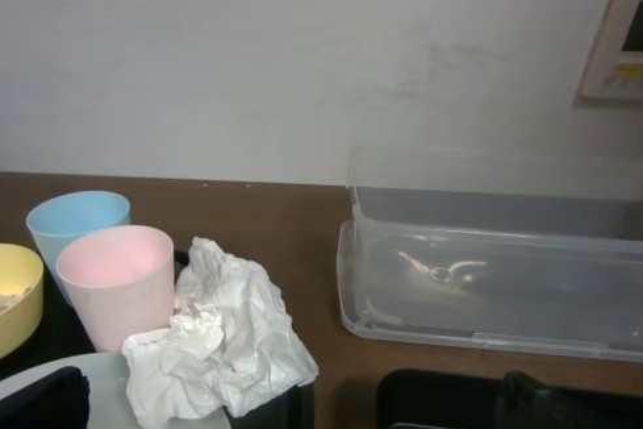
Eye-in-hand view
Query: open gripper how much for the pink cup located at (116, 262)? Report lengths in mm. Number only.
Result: 70
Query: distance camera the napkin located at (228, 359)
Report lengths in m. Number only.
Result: 0.263
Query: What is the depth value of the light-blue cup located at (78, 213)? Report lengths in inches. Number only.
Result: 14.6
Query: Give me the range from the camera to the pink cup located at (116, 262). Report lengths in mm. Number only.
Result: 326
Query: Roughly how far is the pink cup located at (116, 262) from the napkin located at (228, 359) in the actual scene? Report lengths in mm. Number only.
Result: 127
